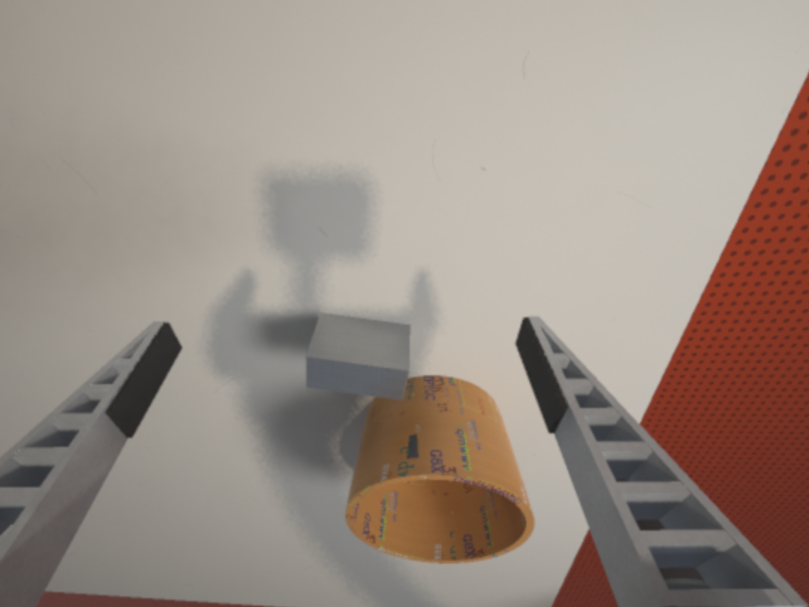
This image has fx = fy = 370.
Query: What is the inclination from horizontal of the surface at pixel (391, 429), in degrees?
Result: 85
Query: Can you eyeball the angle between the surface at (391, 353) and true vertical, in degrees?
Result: 0
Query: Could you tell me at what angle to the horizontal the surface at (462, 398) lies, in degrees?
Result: 85
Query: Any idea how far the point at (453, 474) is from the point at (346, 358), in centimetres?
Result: 8
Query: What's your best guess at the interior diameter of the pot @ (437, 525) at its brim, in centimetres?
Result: 10
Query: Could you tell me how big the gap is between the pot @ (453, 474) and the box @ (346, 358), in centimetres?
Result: 2
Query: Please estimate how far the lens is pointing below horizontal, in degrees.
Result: 53
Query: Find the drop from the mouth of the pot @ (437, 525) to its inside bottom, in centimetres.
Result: 6
